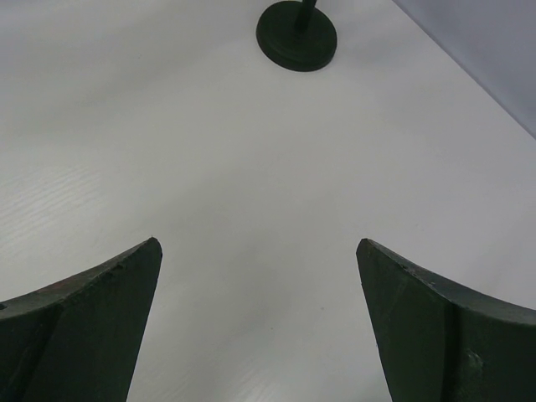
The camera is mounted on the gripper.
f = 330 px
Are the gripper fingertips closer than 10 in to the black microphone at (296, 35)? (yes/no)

no

